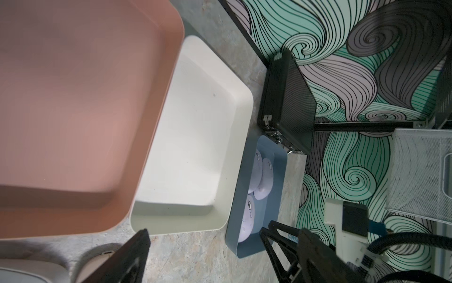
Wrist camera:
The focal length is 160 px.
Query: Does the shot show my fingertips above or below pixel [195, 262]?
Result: above
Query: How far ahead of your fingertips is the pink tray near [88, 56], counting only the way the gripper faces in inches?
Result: 5.5
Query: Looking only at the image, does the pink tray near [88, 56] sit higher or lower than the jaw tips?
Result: higher
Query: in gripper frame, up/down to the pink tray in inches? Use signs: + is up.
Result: +3.6
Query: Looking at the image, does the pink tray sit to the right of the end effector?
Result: no
